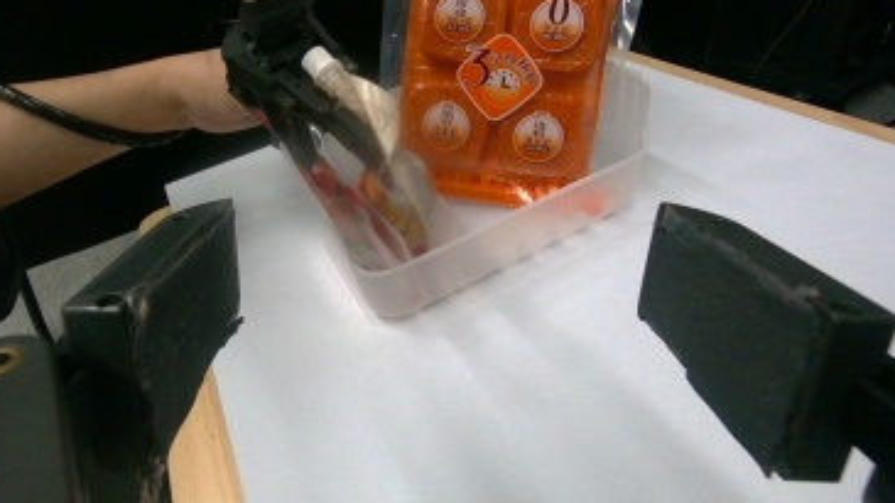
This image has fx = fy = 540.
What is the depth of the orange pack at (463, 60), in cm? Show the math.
Physical size ≈ 16.3 cm
Edge pixels: (383, 60), (606, 60)
Apparent size = 606 − 383 = 223 px
Distance from the camera = focal length × physical size ÷ apparent size = 540 × 16.3 ÷ 223 = 39.5 cm
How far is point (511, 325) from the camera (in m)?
0.326
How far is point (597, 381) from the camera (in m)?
0.284
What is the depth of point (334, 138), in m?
0.339
